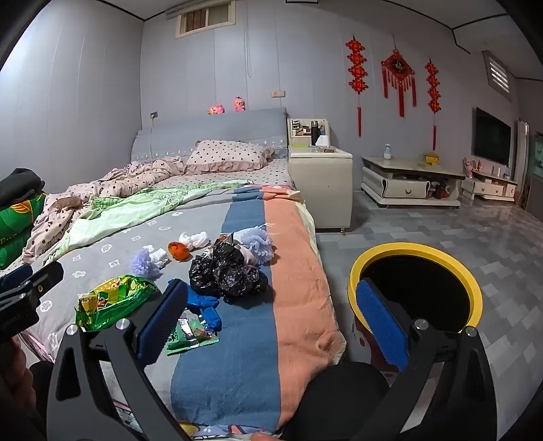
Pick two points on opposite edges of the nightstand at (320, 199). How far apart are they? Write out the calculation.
Actual size ~ 56.0 cm
Endpoints: (320, 152), (320, 228)
Size in pixels = 228 - 152 = 76 px
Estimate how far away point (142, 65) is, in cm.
193.7
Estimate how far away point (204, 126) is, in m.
2.123
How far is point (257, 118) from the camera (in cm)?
208.4
